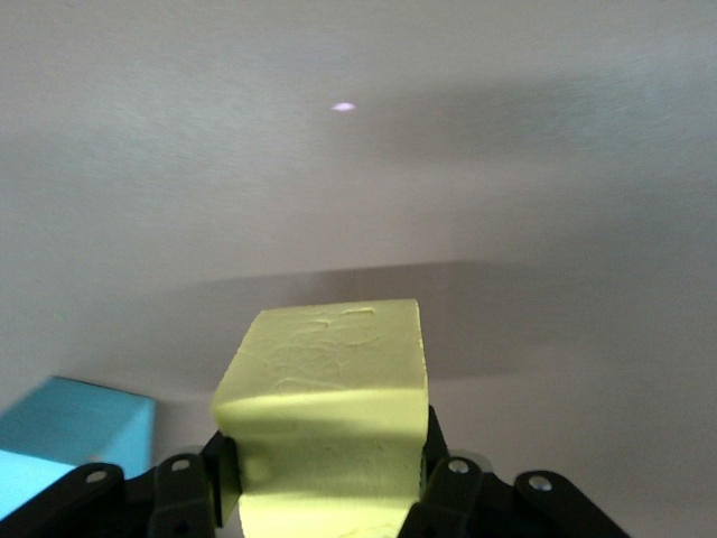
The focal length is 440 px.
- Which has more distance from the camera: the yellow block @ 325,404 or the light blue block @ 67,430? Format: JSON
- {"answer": "light blue block"}
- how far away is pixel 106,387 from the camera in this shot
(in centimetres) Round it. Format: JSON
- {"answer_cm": 26}
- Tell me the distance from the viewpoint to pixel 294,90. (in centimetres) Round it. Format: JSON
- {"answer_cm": 20}
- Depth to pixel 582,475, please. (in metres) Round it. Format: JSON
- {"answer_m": 0.26}
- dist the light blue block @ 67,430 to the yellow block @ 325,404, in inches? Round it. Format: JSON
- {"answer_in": 7}
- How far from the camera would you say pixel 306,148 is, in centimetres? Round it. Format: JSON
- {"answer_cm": 21}
